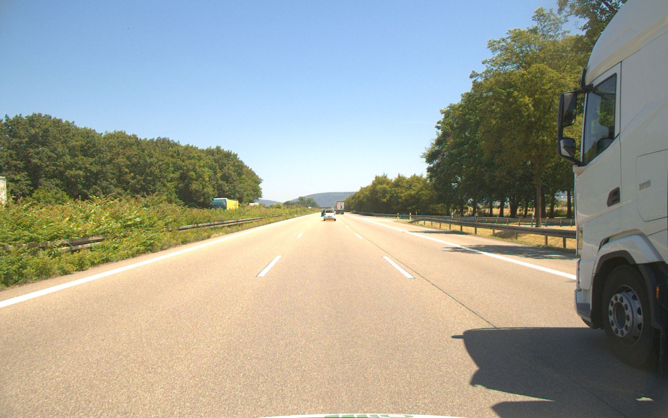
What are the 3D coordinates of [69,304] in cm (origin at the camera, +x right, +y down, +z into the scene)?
(-429, 150, 891)

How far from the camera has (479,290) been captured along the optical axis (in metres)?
10.9

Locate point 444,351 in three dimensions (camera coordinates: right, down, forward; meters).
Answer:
(1.15, 1.52, 6.15)

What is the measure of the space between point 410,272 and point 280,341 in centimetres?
780

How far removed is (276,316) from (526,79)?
32.7 metres

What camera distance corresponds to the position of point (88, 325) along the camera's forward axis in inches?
289

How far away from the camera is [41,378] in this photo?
5.14 meters

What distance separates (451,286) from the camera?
11.4 metres

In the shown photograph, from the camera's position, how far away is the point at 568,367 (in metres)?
5.50

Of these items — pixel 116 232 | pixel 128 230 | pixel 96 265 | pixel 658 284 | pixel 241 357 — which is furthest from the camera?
pixel 128 230

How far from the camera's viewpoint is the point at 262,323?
763 cm

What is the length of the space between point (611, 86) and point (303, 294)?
6.31m

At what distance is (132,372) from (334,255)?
14.0m

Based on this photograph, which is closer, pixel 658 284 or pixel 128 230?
pixel 658 284

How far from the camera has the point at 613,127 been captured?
5.50m

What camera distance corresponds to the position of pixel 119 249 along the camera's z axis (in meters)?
17.1

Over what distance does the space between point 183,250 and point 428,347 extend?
15732 millimetres

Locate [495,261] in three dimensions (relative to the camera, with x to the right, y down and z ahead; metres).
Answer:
(4.76, 1.62, 17.08)

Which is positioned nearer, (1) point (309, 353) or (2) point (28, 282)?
(1) point (309, 353)

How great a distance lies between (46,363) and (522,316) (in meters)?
6.12

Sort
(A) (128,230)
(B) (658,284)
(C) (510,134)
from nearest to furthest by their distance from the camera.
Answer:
(B) (658,284) → (A) (128,230) → (C) (510,134)

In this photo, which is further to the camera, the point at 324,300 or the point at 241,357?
the point at 324,300

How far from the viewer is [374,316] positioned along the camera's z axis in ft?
26.7
